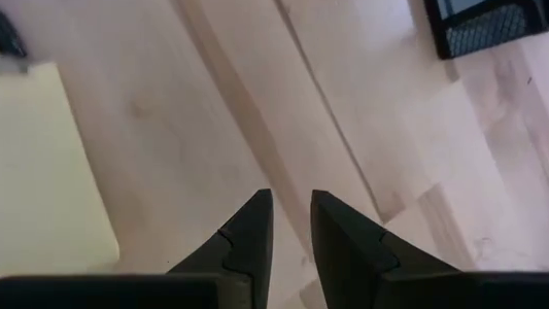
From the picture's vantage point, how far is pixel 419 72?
187mm

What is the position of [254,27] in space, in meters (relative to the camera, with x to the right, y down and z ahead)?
(-0.009, -0.058, 0.153)

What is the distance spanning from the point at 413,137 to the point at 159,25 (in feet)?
0.459

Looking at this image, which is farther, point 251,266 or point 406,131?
point 406,131

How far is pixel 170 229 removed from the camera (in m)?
0.140

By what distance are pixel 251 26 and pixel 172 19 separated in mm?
35

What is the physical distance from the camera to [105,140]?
131mm

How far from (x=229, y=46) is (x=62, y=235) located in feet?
0.335

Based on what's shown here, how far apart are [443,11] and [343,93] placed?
0.079m

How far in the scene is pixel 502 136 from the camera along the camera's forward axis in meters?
0.210

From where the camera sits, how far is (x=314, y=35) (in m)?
0.164

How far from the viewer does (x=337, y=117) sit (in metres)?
0.168

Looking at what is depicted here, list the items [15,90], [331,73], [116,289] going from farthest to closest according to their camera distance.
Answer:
[331,73], [15,90], [116,289]

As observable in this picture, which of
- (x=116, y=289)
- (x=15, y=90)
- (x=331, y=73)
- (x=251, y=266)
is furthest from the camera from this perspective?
(x=331, y=73)

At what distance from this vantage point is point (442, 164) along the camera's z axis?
0.193m

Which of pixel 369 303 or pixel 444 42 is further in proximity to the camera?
pixel 444 42

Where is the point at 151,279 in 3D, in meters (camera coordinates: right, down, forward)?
(-0.013, 0.013, 0.035)

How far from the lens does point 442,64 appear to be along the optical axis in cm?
19.2

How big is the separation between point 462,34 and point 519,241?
135mm

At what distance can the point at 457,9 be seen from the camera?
19.4 centimetres

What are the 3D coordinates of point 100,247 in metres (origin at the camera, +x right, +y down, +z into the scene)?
(-0.069, 0.037, 0.131)

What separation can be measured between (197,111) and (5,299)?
0.116 metres

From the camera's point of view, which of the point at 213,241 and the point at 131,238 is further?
the point at 131,238
